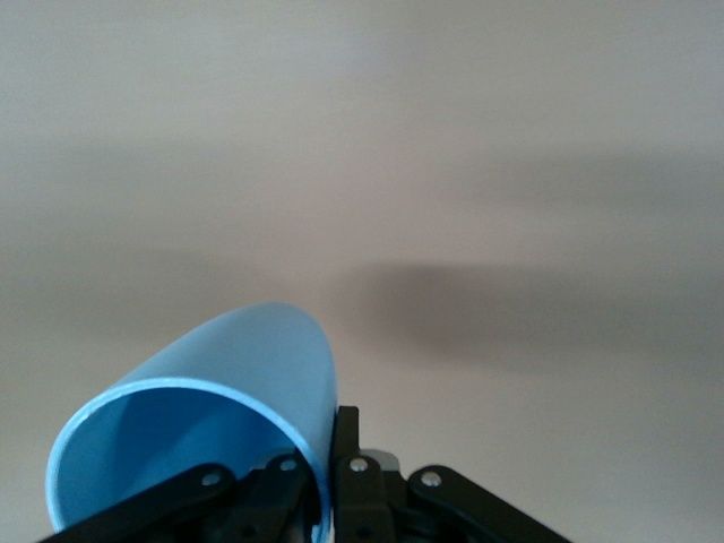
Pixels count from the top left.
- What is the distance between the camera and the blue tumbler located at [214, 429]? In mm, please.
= 180
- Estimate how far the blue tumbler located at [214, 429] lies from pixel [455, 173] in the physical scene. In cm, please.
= 19.5
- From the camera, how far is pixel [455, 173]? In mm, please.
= 270
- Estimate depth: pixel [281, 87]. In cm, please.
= 26.5
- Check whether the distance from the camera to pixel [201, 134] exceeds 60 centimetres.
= no
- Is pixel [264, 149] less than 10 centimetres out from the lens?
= no
